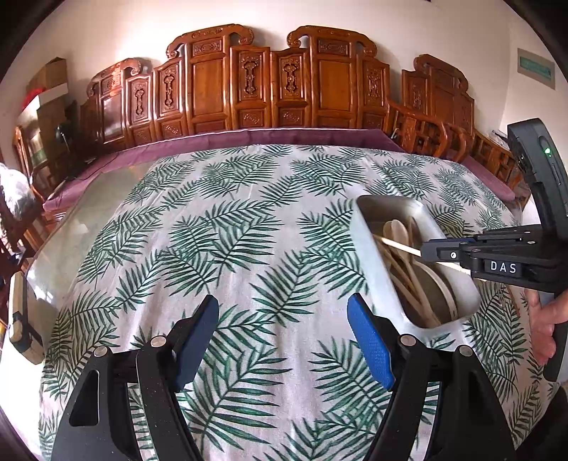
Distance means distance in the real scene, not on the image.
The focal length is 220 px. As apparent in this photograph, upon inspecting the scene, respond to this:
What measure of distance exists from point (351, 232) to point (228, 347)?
225 mm

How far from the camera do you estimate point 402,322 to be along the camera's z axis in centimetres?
17.1

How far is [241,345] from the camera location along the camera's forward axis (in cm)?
20.5

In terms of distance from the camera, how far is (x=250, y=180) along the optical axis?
0.435m

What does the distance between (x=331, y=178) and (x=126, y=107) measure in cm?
140.6

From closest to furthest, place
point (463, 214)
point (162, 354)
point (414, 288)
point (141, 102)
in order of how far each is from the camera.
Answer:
1. point (162, 354)
2. point (414, 288)
3. point (463, 214)
4. point (141, 102)

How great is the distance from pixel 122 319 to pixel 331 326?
25.8 cm

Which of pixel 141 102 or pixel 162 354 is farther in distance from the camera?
pixel 141 102

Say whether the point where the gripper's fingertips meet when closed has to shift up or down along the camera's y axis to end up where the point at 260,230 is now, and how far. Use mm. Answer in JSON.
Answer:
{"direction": "up", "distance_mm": 51}

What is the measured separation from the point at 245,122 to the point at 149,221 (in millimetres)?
965

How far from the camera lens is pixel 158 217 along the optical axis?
354 millimetres

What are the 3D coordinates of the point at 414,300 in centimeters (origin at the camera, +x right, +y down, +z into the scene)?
(15.5, 7.0, 22.0)

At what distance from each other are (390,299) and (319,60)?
1.271 meters

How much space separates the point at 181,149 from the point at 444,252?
107.1 cm

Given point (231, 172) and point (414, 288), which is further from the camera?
point (231, 172)

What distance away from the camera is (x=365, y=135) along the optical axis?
1.004 meters

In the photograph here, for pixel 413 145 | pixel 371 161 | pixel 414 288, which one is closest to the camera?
pixel 414 288

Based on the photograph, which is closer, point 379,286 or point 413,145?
point 379,286

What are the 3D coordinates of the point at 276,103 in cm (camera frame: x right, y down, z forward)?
(-4.0, -75.1, 102.1)

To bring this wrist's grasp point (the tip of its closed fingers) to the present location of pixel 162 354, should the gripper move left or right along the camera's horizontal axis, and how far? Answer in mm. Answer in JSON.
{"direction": "left", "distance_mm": 47}

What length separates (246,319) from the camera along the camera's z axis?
0.741 feet

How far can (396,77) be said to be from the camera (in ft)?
3.072

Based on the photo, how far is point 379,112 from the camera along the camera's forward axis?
3.407 feet

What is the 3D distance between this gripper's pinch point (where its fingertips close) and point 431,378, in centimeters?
9.5

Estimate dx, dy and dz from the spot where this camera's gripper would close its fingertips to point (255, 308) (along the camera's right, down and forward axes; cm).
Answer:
(-3.2, 4.1, 10.5)

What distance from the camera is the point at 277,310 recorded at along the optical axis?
234 millimetres

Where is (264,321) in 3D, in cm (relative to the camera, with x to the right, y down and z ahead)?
(-2.1, 8.6, 22.4)
